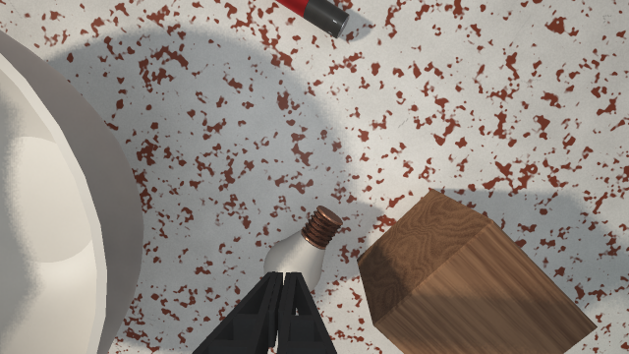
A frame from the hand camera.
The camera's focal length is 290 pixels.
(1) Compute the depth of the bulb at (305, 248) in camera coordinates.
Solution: Its depth is about 12.0 centimetres.
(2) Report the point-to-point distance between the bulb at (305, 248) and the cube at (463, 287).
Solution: About 5.9 centimetres, straight-line.
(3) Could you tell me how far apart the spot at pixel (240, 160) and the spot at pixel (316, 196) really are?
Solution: Approximately 4.0 centimetres.
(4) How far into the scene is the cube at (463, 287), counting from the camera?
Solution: Somewhere near 9.0 centimetres.
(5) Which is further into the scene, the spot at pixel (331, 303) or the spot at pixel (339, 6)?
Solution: The spot at pixel (331, 303) lies farther out.
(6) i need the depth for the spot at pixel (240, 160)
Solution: 13.7 centimetres from the camera.
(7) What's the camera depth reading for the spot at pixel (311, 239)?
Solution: Its depth is about 12.2 centimetres.
